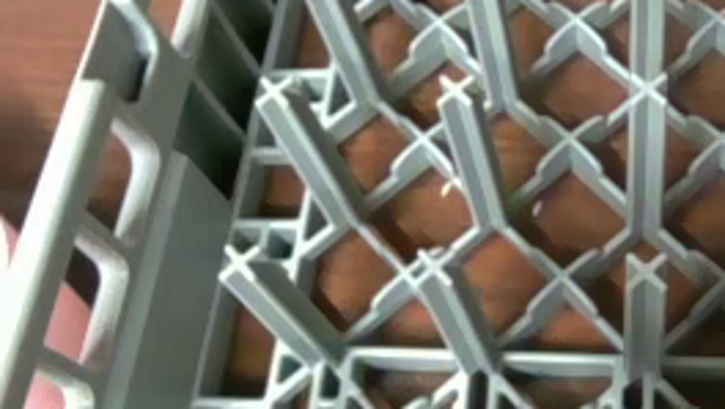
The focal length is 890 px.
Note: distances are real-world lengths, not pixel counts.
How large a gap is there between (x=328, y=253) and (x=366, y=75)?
0.068 m

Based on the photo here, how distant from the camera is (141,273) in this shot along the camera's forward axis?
0.287 m

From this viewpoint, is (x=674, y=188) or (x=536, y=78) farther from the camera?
(x=536, y=78)

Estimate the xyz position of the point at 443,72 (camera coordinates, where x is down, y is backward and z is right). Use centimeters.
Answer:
(-5.2, -35.5, 3.3)

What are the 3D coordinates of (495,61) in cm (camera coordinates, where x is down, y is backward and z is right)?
(-5.0, -31.4, 4.8)

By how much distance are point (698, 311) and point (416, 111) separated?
13.7 centimetres

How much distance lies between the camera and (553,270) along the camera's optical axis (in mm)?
292

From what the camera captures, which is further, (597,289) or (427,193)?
(427,193)

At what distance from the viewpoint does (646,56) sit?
29.3 cm

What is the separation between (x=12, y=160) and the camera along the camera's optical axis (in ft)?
1.321

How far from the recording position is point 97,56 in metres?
0.280

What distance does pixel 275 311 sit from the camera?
0.258 metres

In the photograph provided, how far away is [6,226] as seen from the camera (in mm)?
275

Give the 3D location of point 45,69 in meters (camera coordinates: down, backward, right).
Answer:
(-0.058, -0.424, -0.136)

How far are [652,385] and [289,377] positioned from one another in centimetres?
12.1

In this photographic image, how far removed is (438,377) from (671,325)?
0.259 feet

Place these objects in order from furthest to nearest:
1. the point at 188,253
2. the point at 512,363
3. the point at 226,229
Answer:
the point at 226,229, the point at 188,253, the point at 512,363

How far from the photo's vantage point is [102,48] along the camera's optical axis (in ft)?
0.929

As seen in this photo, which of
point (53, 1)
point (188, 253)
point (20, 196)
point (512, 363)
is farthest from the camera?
point (53, 1)

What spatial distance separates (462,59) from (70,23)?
191 mm

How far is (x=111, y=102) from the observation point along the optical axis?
27.6cm

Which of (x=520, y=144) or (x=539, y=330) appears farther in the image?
(x=520, y=144)

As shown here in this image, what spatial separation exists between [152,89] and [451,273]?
0.125 m
